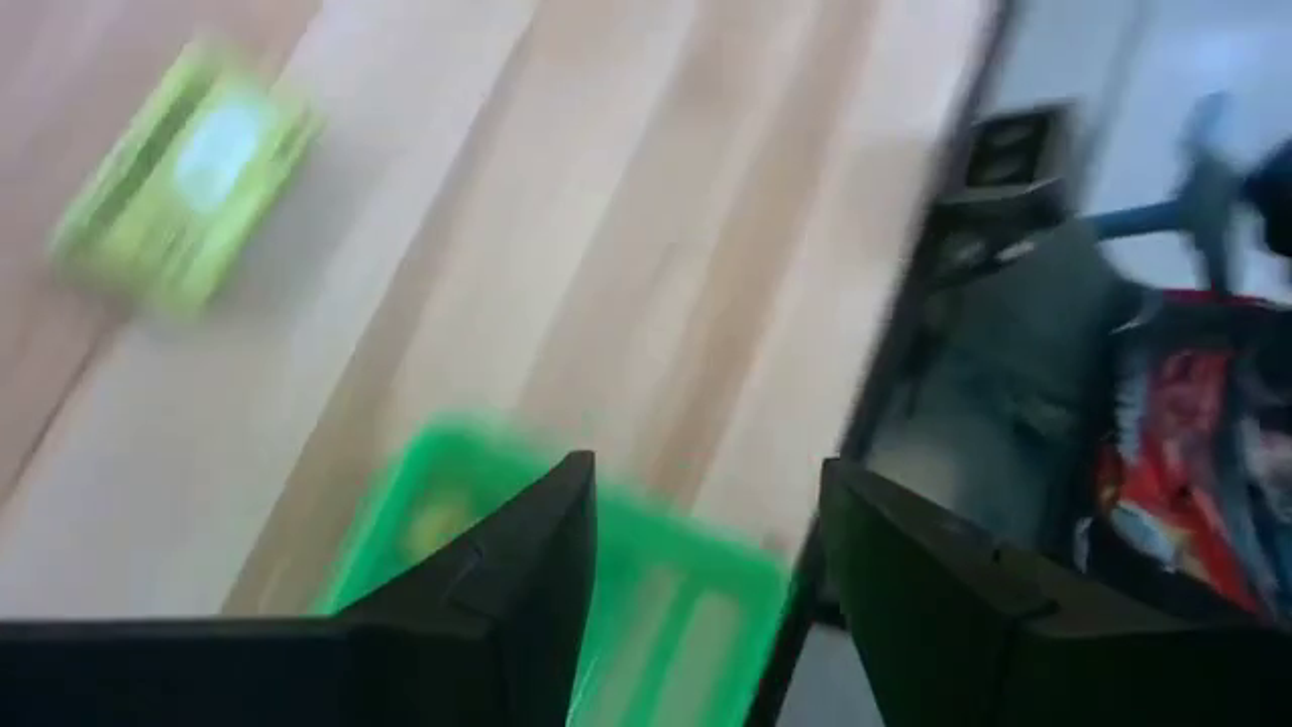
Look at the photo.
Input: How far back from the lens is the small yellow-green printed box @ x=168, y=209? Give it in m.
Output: 0.167 metres or so.
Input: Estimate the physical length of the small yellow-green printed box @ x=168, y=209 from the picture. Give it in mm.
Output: around 70 millimetres
